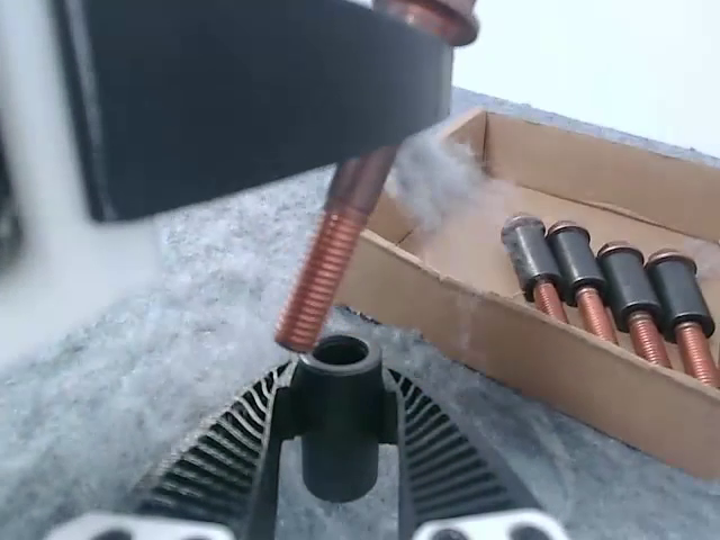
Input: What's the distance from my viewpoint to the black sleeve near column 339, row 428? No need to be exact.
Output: Roughly 0.11 m.
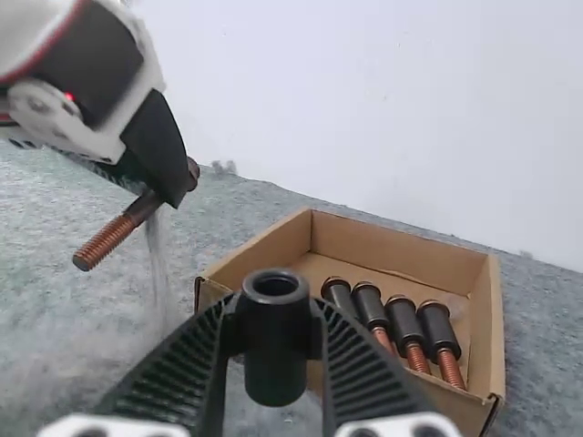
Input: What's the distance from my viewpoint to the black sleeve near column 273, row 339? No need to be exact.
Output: Roughly 0.11 m.
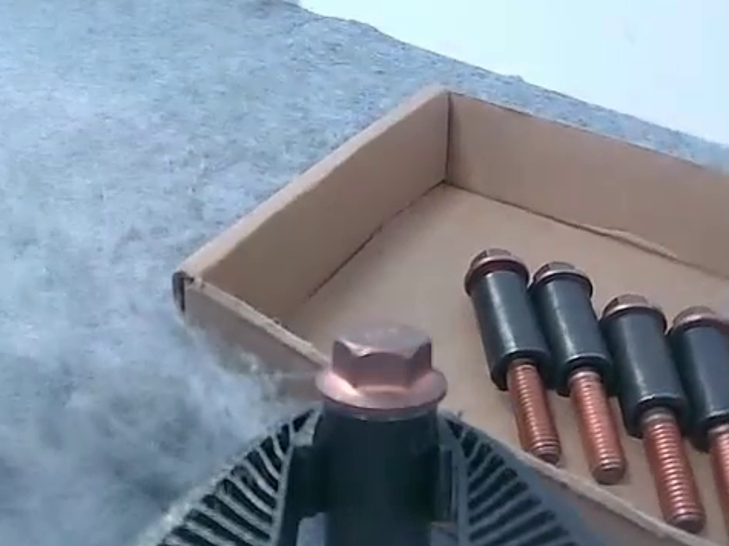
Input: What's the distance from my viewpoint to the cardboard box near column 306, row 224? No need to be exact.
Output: Roughly 0.21 m.
